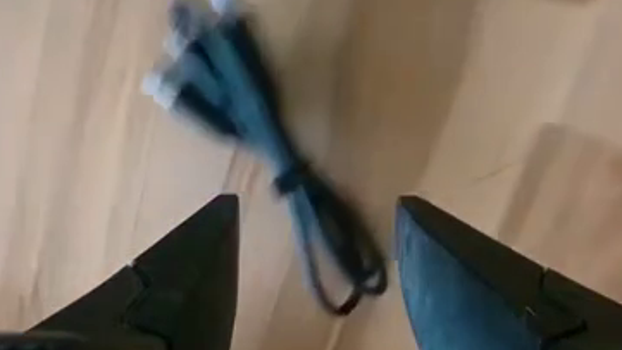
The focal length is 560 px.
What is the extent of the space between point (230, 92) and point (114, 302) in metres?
0.13

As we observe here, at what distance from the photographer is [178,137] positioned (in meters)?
0.20

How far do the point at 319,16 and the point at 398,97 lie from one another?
0.128ft

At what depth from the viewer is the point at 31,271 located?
0.692ft

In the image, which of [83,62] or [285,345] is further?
[285,345]

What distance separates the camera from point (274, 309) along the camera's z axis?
0.707 ft

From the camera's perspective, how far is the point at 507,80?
19.4 centimetres

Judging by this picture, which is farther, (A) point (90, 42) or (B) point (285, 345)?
(B) point (285, 345)

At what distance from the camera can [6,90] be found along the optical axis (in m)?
0.19

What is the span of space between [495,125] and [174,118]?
0.369 ft

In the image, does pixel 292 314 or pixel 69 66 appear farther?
pixel 292 314

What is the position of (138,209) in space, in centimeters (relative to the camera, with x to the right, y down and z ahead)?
(-6.4, 1.3, 20.5)

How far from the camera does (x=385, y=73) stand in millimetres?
193

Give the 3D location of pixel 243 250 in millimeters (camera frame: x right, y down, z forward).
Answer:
(-26, 28, 209)

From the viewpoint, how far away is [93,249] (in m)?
0.21

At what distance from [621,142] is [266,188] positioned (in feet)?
0.41

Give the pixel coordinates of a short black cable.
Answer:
[262,147]

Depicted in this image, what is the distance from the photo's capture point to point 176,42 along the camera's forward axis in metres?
0.19
